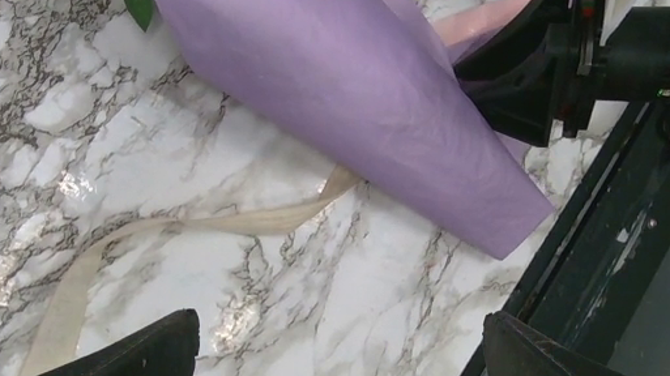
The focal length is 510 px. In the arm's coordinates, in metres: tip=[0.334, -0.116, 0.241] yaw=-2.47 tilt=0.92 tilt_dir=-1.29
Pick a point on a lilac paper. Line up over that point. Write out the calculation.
Lilac paper: pixel (273, 20)
Where the gripper would land: (207, 271)
Gap right in the picture ≈ 0.020 m
Gap up in the picture ≈ 0.138 m
Picture right, in the arm's axes = (cos(yaw), sin(yaw)) = (cos(-2.47), sin(-2.47)) = (-0.783, -0.622)
Picture up, in the arm's axes = (-sin(yaw), cos(yaw)) = (0.622, -0.783)
Move = gap right · picture right + gap up · picture up = 0.020 · (-0.783, -0.622) + 0.138 · (0.622, -0.783) = (0.070, -0.120) m
Goal = tip + move = (0.334, -0.116) + (0.070, -0.120) = (0.404, -0.236) m
Length of the move = √(0.070² + (-0.120)²) = 0.139 m
Lined up before moving (within 0.02 m)? 0.139 ≥ 0.02, so no
